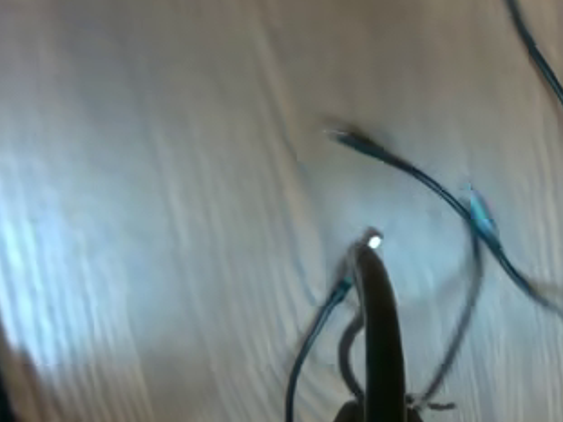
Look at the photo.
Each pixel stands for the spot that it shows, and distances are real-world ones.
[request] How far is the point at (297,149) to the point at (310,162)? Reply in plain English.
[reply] The distance from the point at (297,149) to the point at (310,162) is 1.0 cm.
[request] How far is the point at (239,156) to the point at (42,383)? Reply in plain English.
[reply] The distance from the point at (239,156) to the point at (42,383) is 18.6 cm.
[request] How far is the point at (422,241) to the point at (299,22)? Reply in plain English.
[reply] The distance from the point at (422,241) to the point at (299,22) is 14.8 cm.
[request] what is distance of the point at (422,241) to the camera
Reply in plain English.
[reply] Looking through the camera, the point at (422,241) is about 35.4 cm away.
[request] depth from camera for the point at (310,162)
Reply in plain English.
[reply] The picture puts the point at (310,162) at a depth of 35.3 cm.
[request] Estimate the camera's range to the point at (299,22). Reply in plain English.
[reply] Measured from the camera, the point at (299,22) is 34.2 cm away.
